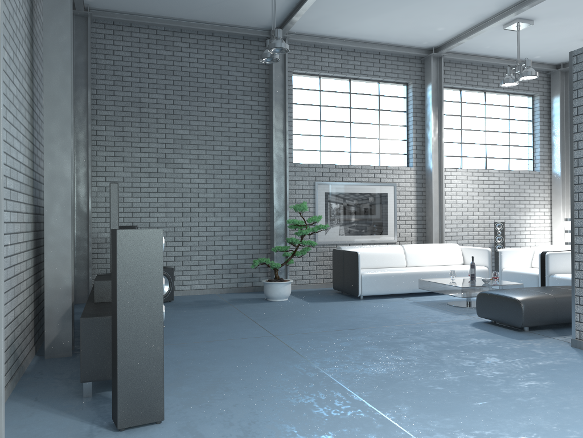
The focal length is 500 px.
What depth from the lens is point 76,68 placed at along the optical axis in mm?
6805

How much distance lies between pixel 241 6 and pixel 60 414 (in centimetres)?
568

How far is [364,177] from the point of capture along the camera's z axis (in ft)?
27.7

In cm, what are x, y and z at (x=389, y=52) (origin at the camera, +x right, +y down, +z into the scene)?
(163, -277, 842)

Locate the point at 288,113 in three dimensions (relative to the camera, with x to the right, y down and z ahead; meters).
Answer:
(-0.05, -1.67, 8.01)

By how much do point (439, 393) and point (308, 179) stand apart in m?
5.30

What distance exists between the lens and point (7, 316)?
317 centimetres

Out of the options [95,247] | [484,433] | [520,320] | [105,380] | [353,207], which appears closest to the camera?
[484,433]

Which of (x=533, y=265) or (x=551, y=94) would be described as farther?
(x=551, y=94)

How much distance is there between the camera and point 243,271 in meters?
7.76

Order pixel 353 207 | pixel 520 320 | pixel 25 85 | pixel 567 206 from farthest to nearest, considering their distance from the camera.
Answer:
pixel 567 206 → pixel 353 207 → pixel 520 320 → pixel 25 85

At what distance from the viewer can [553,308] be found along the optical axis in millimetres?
4878

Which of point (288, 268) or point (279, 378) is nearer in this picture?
point (279, 378)

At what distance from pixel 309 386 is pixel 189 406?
795 millimetres

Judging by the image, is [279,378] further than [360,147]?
No

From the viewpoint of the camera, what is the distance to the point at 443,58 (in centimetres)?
875

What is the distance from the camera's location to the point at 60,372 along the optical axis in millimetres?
3669

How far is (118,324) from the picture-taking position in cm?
260

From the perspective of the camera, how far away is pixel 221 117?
302 inches

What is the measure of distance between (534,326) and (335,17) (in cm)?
491

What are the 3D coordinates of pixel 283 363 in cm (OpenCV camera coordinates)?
(-6, 110, 386)

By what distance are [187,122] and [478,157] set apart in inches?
212

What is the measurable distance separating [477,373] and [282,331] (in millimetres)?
2006
